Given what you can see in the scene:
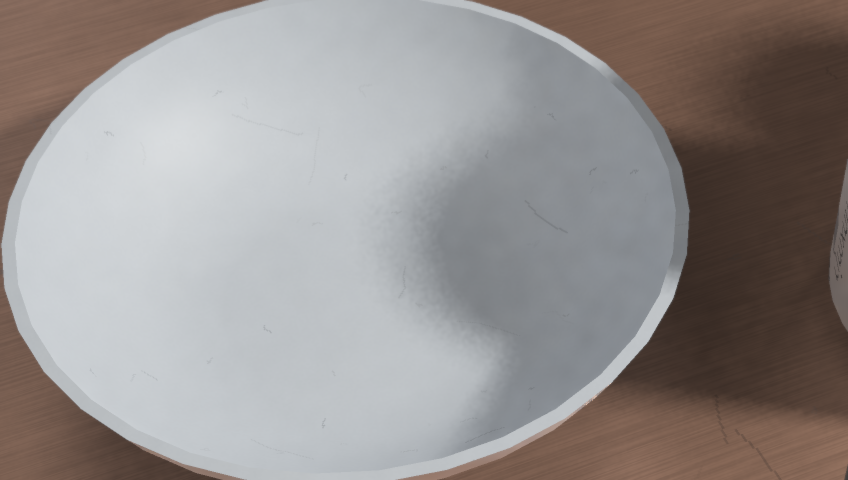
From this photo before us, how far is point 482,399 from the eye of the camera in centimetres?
40.9

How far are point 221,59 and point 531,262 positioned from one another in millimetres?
95

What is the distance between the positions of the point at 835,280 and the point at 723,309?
2.8cm

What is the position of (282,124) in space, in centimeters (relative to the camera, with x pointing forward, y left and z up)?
(46.3, 3.6, 3.0)

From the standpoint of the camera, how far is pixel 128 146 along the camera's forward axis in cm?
44.6

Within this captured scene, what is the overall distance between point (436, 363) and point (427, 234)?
0.041 metres

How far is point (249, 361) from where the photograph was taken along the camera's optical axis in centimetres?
42.1

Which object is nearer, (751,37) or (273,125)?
(273,125)

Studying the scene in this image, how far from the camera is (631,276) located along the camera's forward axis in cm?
41.2

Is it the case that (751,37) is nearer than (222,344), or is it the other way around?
(222,344)

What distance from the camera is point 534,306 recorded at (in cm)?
42.8

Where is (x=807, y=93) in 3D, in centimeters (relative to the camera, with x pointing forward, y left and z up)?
(48.3, -10.2, 3.9)

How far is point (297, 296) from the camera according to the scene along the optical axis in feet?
1.425

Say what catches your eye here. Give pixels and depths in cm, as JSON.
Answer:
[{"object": "bowl", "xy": [345, 239], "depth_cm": 44.7}]

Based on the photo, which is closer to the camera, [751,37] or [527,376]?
[527,376]

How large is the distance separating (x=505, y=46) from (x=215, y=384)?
113 millimetres

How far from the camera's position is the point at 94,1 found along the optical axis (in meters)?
0.521

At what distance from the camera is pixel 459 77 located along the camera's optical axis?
461 mm
